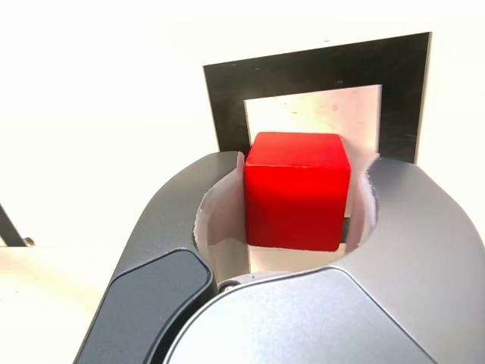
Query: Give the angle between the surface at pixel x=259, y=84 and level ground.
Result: 1 deg
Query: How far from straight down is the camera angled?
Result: 30 deg
